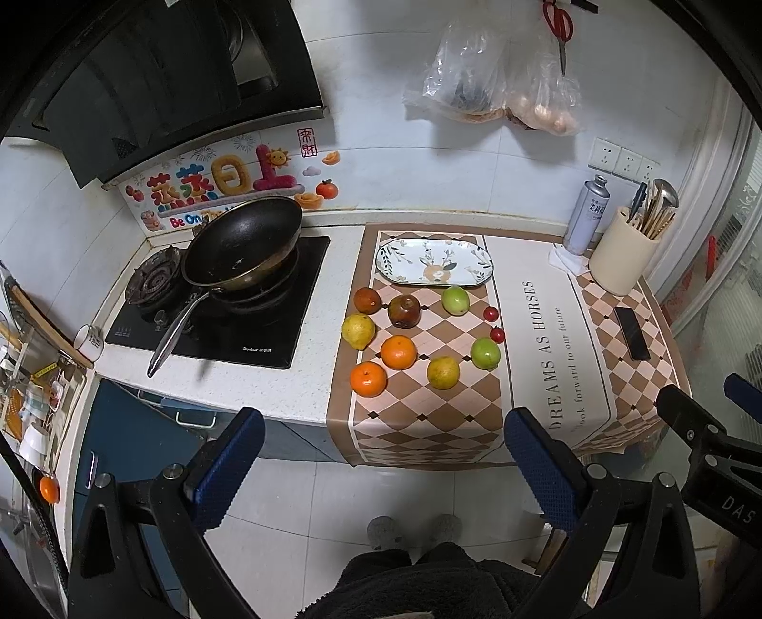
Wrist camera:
In normalised coordinates running from -1 at the right edge to +1 at the left edge, is the black frying pan located at <243, 250>'s horizontal coordinate negative or positive?

positive

If the dark red apple were used as a stand-in for the size of the empty oval patterned plate located at <434, 262>, would that underestimate or overestimate the size of the empty oval patterned plate located at <434, 262>?

underestimate

